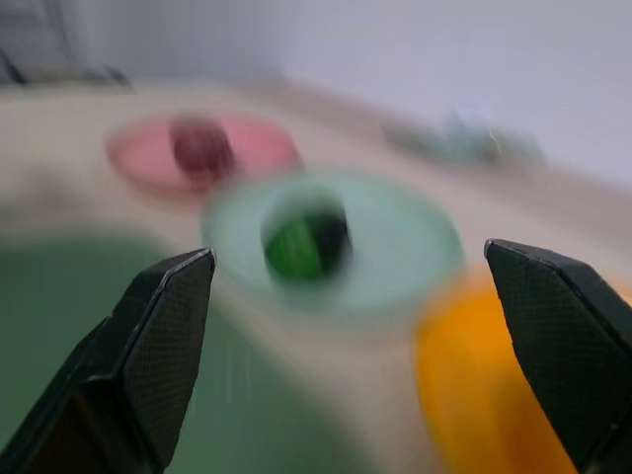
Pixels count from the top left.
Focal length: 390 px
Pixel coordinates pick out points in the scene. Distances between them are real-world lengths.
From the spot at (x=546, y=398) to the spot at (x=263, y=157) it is 39.2 centimetres.
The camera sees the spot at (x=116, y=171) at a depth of 39.6 centimetres.
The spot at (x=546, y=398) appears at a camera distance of 7.6 centimetres.
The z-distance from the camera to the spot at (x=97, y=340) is 6.1 centimetres.
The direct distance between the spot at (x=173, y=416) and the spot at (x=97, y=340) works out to 2.2 centimetres.
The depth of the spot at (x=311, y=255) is 27.5 centimetres.
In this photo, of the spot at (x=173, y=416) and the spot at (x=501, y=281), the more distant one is the spot at (x=501, y=281).
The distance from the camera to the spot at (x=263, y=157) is 43.6 centimetres.
